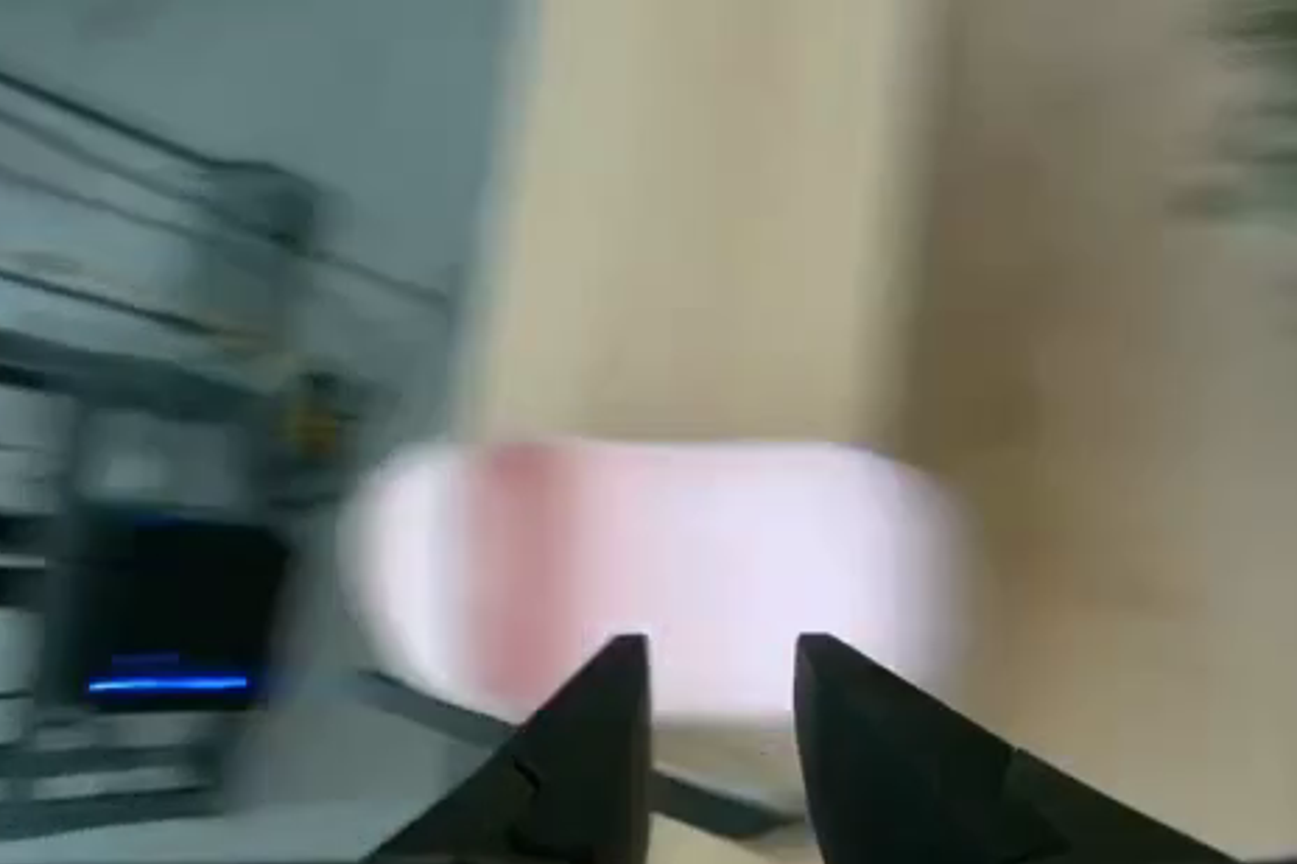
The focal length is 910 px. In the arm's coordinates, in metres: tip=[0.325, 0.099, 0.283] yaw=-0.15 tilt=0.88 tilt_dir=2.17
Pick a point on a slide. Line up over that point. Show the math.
Slide: pixel (655, 566)
Spot straight below the gripper: (1180, 713)
Gap right in the picture ≈ -0.105 m
Gap up in the picture ≈ 0.043 m
Picture right, in the arm's axes = (cos(yaw), sin(yaw)) = (cos(-0.15), sin(-0.15)) = (0.989, -0.149)
Picture up, in the arm's axes = (-sin(yaw), cos(yaw)) = (0.149, 0.989)
Move = gap right * picture right + gap up * picture up = -0.105 * (0.989, -0.149) + 0.043 * (0.149, 0.989) = (-0.097, 0.058) m
Target = tip + move = (0.325, 0.099) + (-0.097, 0.058) = (0.228, 0.157) m
Length of the move = sqrt((-0.097)^2 + 0.058^2) = 0.113 m
Lined up before the move (within 0.02 m)? 0.113 >= 0.02, so no
